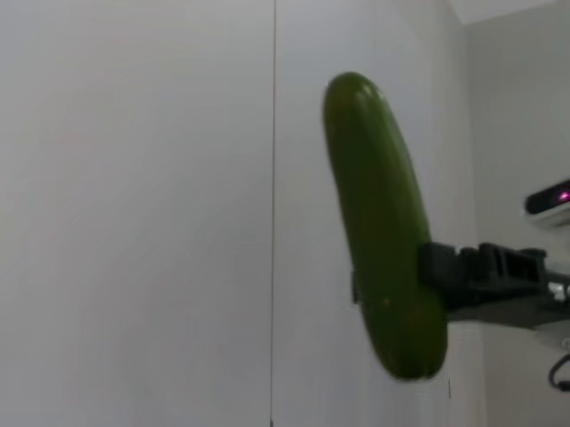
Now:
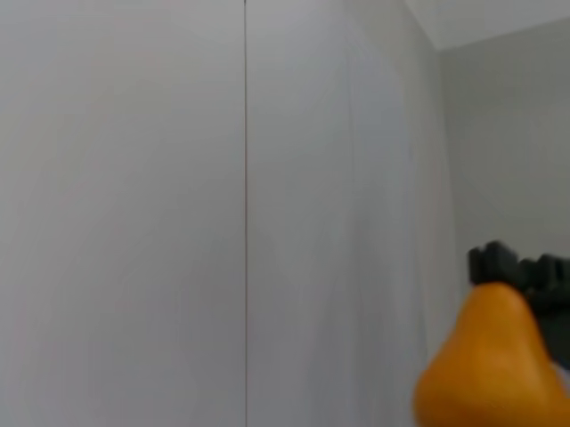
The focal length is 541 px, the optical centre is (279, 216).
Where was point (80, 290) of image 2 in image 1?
[117, 258]
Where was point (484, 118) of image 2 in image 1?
[509, 94]
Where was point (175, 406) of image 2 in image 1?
[204, 373]
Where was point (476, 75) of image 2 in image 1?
[502, 49]
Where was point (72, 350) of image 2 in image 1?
[109, 316]
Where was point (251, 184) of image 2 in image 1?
[279, 157]
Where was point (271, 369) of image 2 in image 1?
[295, 341]
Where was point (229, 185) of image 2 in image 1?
[257, 158]
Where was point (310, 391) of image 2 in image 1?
[332, 363]
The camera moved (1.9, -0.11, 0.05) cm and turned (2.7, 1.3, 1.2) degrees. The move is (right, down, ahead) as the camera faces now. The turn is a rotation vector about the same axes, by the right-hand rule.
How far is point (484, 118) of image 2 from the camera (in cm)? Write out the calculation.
In image 1: (509, 94)
Lens distortion: small
With the camera's turn undone = (509, 94) rotated by (-2.7, -1.3, -1.2) degrees = (490, 117)
Disparity in x = 490 - 484 = 6 px, too small to triangulate
Depth by eye ≈ 170.4 cm
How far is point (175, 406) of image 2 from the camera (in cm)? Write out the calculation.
In image 1: (204, 373)
Lens distortion: small
With the camera's turn undone = (204, 373) rotated by (-2.7, -1.3, -1.2) degrees = (194, 403)
Disparity in x = 194 - 175 = 19 px
Pixels from centre = 194 - 279 = -85 px
Depth = (focal length × move right - pixels from centre × move ahead) / disparity = (541 × 1.9 - (-85) × 0.05) / 19 = (1027.9 - (-4.25)) / 19 = 1032.15 / 19 = 54.3 cm
